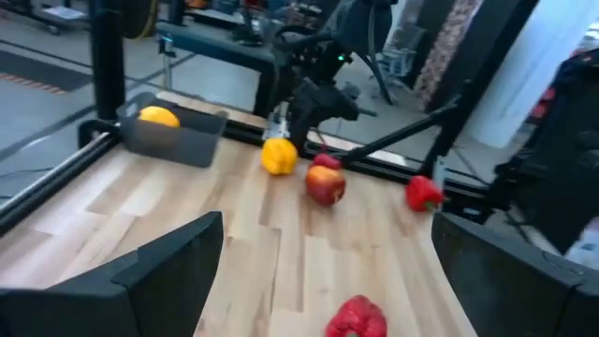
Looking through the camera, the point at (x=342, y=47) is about 1.4 ft away.
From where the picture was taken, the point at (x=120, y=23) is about 4.3 ft away.
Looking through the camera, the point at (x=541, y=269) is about 0.2 ft away.
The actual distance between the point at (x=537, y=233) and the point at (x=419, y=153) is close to 4.4 ft.
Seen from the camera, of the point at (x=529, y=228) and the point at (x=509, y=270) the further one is the point at (x=529, y=228).
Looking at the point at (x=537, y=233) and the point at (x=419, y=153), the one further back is the point at (x=419, y=153).
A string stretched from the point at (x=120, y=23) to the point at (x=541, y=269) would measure 5.4 ft.
